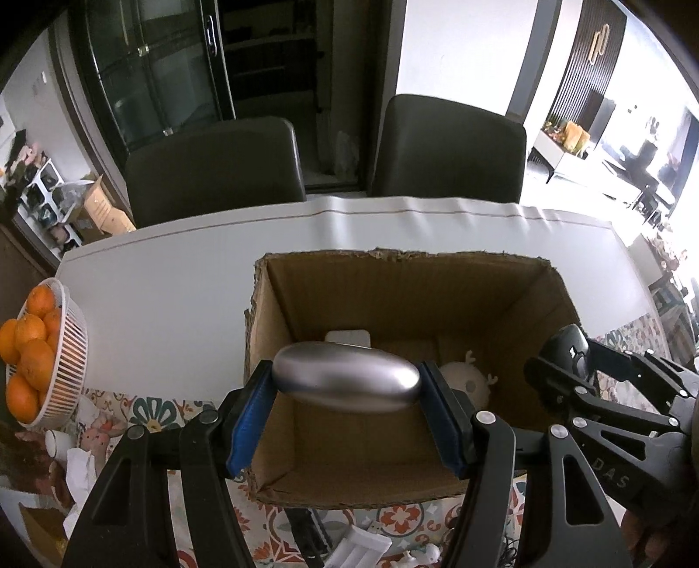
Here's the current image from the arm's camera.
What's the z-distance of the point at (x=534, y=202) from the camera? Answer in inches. ~63.5 inches
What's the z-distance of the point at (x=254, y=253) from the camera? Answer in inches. ~14.2 inches
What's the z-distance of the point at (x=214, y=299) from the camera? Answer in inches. ~12.7 inches
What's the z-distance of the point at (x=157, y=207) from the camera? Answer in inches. ~16.2 inches
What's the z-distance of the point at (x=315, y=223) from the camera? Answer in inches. ~15.3 inches
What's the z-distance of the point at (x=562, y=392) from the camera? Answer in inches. ~4.0 inches
